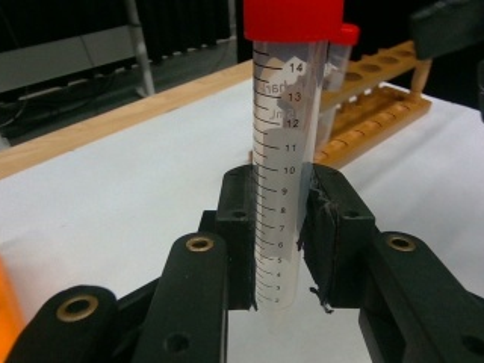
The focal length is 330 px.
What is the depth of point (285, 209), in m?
0.081
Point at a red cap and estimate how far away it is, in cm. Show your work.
Position in the image: (282, 20)
Edge pixels: (244, 21), (341, 21)
Span in the image = 341 − 244 = 97 px
Real span ≈ 1.8 cm
Distance from the camera = focal length × real span / span in the image = 330 × 1.8 / 97 = 6.1 cm
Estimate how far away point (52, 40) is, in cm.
164.6
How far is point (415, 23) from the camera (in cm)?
17.2
